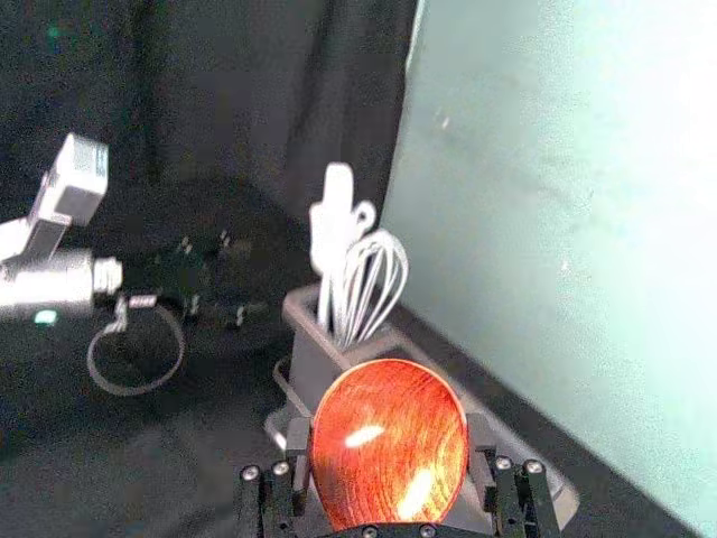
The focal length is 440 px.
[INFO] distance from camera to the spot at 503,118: 30.5 inches
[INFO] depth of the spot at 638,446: 29.5 inches
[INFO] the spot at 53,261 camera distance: 14.2 inches
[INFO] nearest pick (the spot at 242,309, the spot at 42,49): the spot at 242,309
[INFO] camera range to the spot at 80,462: 14.8 inches
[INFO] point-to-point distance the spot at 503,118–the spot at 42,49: 28.2 inches
